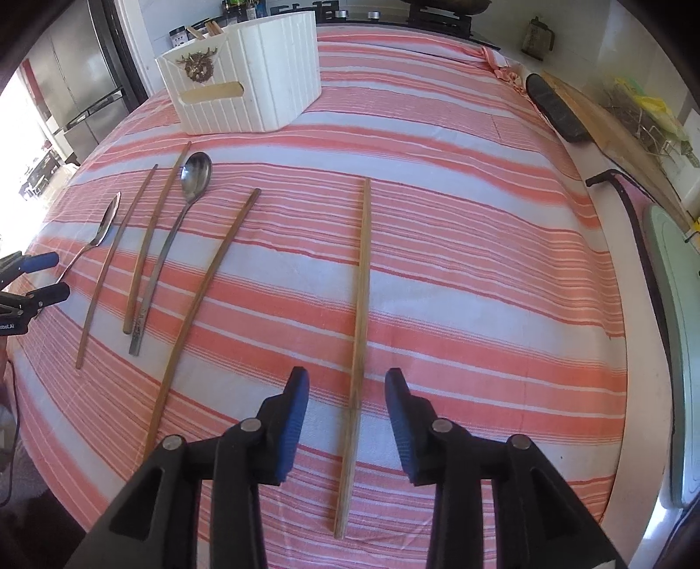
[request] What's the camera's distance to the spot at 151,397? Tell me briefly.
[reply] The spot at 151,397 sits 5.1 in from the camera.
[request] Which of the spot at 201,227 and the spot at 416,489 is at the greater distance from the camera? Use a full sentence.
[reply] For the spot at 201,227 versus the spot at 416,489, the deeper object is the spot at 201,227.
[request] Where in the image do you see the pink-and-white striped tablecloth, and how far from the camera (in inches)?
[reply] 460,244, 6.6 in
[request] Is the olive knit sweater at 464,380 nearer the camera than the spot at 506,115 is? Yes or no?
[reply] I can't see the olive knit sweater here.
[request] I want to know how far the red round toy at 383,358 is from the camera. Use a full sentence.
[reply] I don't see the red round toy anywhere in the frame.
